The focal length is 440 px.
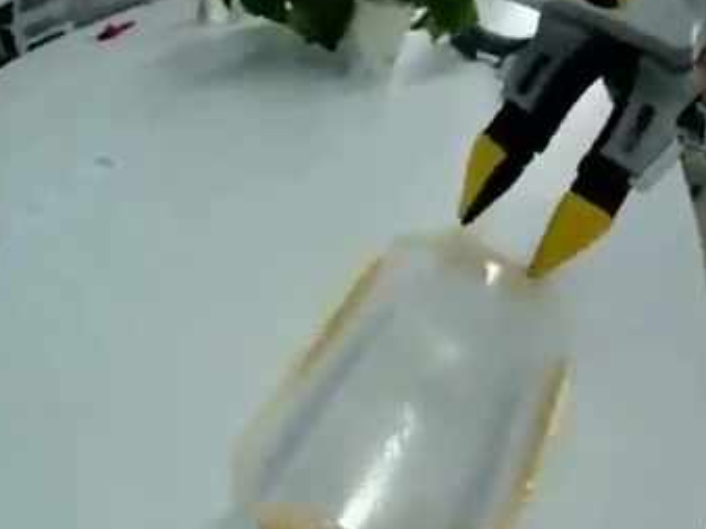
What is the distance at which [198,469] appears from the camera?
20.2cm

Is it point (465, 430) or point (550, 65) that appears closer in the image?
point (550, 65)

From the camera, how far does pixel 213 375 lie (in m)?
0.24

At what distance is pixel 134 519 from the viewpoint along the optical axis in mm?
177

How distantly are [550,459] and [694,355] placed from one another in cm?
20.9

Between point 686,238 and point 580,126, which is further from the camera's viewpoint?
point 580,126

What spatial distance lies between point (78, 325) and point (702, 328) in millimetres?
534

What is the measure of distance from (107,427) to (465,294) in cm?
25.2

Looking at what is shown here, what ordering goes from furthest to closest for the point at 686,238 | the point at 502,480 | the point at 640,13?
1. the point at 686,238
2. the point at 502,480
3. the point at 640,13

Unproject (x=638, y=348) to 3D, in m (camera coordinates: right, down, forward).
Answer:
(0.232, 0.059, 0.300)

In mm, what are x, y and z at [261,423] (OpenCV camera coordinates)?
(-50, 85, 225)

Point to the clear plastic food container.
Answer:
[407, 409]

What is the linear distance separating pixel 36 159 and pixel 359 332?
396 millimetres

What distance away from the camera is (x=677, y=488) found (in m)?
0.22

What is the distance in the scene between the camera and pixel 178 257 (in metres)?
0.30

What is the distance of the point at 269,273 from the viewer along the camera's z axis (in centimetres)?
30.1

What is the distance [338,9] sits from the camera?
50.1cm

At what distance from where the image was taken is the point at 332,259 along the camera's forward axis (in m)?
0.32
